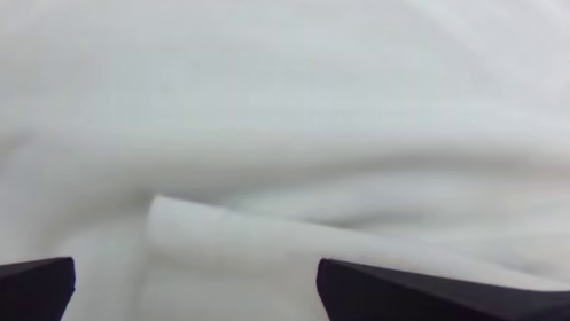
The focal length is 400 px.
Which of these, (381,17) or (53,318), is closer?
(53,318)

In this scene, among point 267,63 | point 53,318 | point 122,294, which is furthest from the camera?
point 267,63

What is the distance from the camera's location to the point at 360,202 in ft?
0.485

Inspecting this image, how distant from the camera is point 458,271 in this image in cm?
14.6

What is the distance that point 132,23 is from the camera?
15.1cm

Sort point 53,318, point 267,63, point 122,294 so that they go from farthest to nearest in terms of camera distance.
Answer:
1. point 267,63
2. point 122,294
3. point 53,318

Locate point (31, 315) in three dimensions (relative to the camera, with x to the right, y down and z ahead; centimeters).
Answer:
(-5.5, 3.6, 7.0)

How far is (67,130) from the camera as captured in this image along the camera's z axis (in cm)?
14.0

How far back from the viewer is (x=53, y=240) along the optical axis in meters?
0.132

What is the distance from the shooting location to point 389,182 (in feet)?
0.493

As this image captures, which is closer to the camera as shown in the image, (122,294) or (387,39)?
(122,294)

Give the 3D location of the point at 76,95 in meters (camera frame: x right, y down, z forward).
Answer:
(-0.084, -0.027, 0.143)

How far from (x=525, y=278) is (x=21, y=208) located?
220 mm

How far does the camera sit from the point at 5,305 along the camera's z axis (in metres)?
0.060

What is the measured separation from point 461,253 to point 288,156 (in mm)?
83

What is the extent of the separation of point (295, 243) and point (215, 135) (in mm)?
50

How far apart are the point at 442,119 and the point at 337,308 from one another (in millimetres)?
96

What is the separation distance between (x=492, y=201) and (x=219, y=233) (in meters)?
0.116

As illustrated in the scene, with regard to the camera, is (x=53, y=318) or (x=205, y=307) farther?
(x=205, y=307)

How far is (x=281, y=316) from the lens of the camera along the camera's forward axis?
0.137 m

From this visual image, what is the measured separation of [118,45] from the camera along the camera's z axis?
14.9cm

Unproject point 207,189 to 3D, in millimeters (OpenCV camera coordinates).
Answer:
(-28, 11, 142)

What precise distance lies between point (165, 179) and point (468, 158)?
0.124 meters
